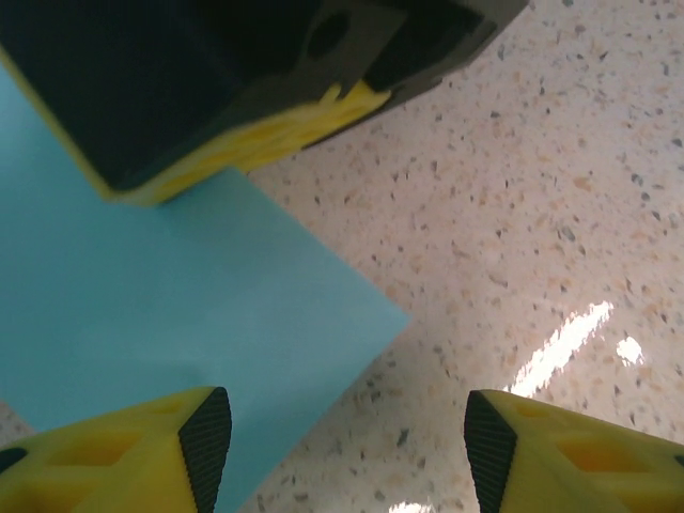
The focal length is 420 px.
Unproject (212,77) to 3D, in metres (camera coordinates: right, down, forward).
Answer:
(-0.014, -0.019, 0.045)

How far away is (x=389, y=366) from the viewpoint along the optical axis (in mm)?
124

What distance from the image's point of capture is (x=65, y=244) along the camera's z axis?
0.120 meters

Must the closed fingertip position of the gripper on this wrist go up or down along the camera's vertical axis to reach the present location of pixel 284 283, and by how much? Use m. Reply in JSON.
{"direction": "up", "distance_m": 0.026}

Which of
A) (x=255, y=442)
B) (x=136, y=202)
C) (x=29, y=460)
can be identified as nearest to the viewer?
(x=29, y=460)

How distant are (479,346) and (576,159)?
6.7 cm

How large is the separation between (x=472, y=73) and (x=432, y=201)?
4.5cm

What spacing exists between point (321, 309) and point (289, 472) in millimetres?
48

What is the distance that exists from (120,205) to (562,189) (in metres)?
0.134

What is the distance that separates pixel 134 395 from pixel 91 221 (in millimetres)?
52

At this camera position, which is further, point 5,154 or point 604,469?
point 5,154

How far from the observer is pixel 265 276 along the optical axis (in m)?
0.125

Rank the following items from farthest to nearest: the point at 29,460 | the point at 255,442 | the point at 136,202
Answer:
the point at 255,442 → the point at 136,202 → the point at 29,460

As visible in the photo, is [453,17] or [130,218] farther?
[130,218]

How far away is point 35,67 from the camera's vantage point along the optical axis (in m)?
0.061

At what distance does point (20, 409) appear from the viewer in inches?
4.73

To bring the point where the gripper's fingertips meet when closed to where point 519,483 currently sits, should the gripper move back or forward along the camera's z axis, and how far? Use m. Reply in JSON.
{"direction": "back", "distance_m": 0.026}

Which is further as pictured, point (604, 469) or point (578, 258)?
point (578, 258)

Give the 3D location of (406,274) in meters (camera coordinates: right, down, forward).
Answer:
(0.020, 0.006, 0.126)

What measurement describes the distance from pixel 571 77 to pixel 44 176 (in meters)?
0.167

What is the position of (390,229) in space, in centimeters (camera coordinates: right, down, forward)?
(1.5, -0.8, 12.8)

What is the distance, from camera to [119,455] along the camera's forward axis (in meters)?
0.071

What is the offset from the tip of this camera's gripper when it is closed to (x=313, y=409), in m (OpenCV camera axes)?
(-0.009, 0.010, 0.027)

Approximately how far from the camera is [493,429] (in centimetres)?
7.8

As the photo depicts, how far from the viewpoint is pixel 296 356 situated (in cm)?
12.2

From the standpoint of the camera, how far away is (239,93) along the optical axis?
4.5 centimetres

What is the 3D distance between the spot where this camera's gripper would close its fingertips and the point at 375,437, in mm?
35
